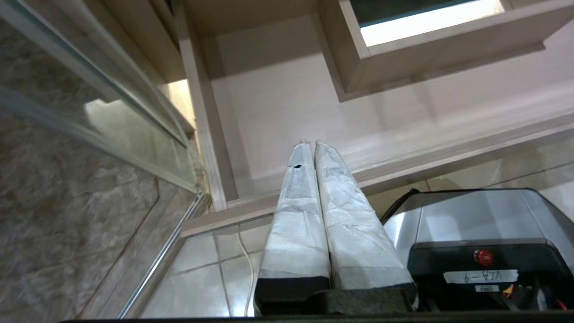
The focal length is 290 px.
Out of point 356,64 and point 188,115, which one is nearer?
point 356,64

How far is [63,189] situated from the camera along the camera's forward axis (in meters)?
0.76

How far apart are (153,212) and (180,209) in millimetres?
77

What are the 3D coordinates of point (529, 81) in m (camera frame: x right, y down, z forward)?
(0.481, -0.172, 0.575)

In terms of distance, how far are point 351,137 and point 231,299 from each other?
19.20 inches

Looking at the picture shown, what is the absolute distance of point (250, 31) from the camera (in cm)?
59.1

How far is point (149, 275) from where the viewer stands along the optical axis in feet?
2.27

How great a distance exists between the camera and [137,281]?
2.269 feet

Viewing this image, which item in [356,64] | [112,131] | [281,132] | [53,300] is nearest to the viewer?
[112,131]

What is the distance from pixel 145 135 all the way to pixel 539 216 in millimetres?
730

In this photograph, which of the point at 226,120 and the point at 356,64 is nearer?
the point at 356,64

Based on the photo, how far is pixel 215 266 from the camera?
73.5 cm

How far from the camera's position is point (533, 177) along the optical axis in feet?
2.58

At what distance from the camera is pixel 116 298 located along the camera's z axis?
68.2 cm

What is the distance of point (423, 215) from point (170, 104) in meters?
0.55

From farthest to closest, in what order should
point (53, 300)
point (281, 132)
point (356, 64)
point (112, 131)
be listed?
point (53, 300) > point (281, 132) > point (356, 64) > point (112, 131)

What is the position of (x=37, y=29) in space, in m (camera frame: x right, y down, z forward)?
(-0.262, -0.145, 0.304)

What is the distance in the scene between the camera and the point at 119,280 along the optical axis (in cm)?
69.1

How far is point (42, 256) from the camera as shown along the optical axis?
70.8 cm

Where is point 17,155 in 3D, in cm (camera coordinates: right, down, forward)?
(-72.2, -3.2, 77.5)

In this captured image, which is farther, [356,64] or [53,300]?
[53,300]

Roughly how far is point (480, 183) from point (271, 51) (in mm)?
654

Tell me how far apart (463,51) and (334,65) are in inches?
9.17
